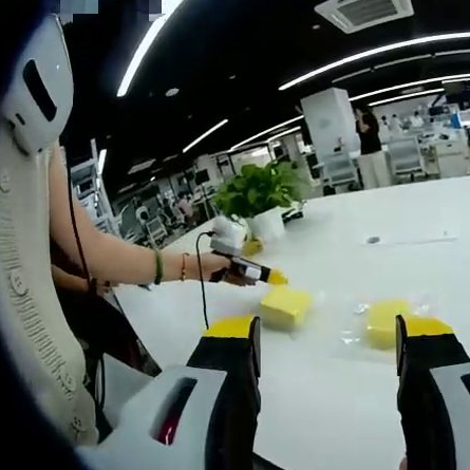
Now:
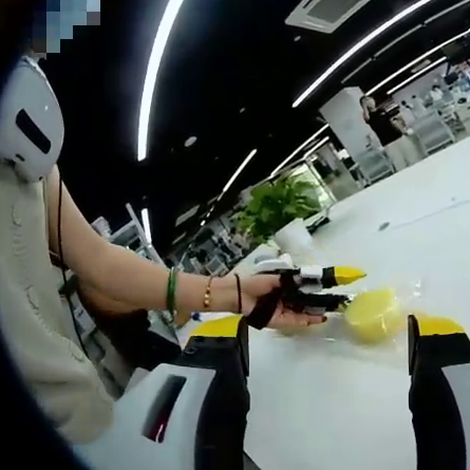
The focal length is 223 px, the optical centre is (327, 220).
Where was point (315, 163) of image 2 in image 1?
[276, 149]
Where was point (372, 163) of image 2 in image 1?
[337, 167]
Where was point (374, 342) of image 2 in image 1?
[387, 346]
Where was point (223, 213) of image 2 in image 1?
[174, 174]
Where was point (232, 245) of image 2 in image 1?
[176, 209]
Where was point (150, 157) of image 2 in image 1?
[128, 96]
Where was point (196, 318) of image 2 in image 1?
[145, 286]
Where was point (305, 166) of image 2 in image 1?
[266, 149]
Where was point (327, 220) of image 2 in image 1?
[301, 215]
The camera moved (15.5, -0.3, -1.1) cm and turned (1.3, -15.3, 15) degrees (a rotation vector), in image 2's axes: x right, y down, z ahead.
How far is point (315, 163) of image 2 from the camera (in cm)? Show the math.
Match in image 1: (276, 149)
Lens distortion: small
Without the rotation = (276, 149) rotated by (-1.3, 15.3, -15) degrees = (321, 164)
Disparity in x = 321 - 315 = 6 px, too small to triangulate
Depth by eye ≈ 531.9 cm
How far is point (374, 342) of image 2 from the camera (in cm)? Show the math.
Match in image 1: (387, 346)
Lens distortion: too large to triangulate
Depth by eye ≈ 26.9 cm
